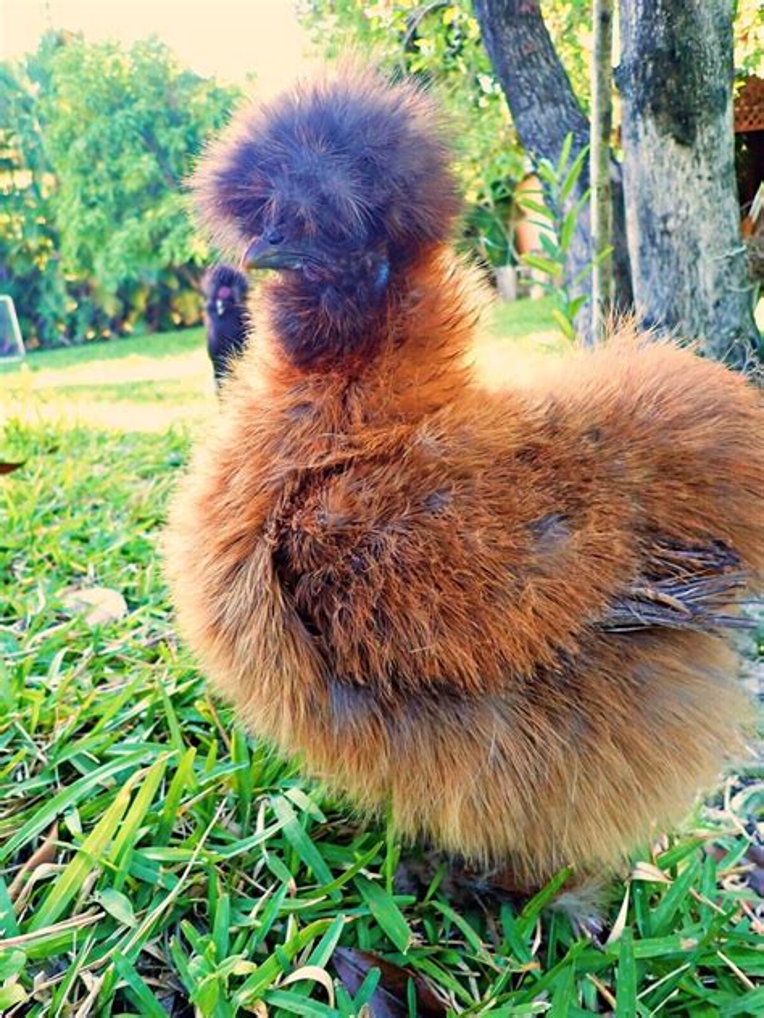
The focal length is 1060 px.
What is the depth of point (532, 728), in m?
0.41
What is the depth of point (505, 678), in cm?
40.6
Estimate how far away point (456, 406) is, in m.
0.44
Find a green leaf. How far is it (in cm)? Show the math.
Location: (83, 862)
Edge pixels: (37, 928), (134, 782)
Span in the image = √((134 - 37)² + (928 - 782)²) = 175 px
Actual span ≈ 7.2 cm
Distance = focal length × actual span / span in the image = 1060 × 7.2 / 175 = 43.6 cm
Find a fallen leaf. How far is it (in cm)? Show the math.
Location: (387, 984)
Edge pixels: (332, 955), (444, 1013)
Span in the image = √((444 - 332)² + (1013 - 955)²) = 126 px
Actual span ≈ 4.9 cm
Distance = focal length × actual span / span in the image = 1060 × 4.9 / 126 = 41.2 cm
